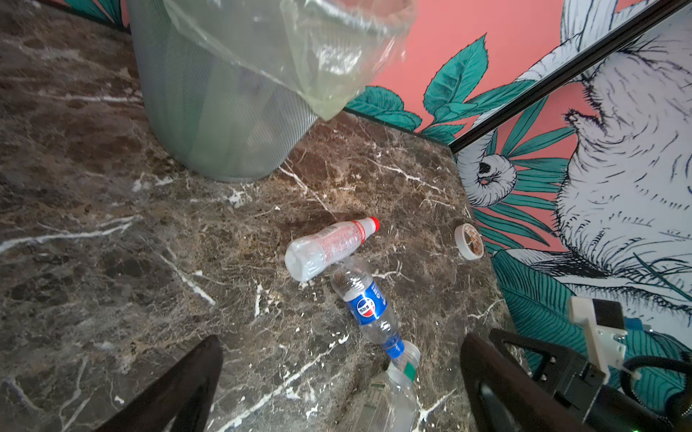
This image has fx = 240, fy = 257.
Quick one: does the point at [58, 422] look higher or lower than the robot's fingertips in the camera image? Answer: In the camera image, the point at [58, 422] appears lower than the robot's fingertips.
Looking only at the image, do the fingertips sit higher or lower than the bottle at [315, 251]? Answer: The fingertips are lower in the image.
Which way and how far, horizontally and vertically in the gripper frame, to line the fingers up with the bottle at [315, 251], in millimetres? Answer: The alignment correction needed for the bottle at [315, 251] in the gripper's frame is 29 mm to the left and 112 mm down.
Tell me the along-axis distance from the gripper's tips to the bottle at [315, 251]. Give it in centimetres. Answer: It's 21.6 cm.
